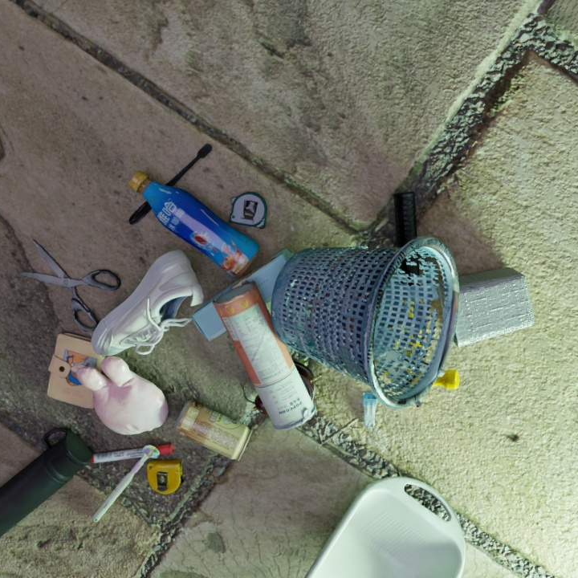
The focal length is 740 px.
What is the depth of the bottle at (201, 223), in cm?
111.4
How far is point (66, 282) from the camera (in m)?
1.182
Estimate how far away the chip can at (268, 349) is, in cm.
107.1
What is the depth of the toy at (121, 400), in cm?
117.7
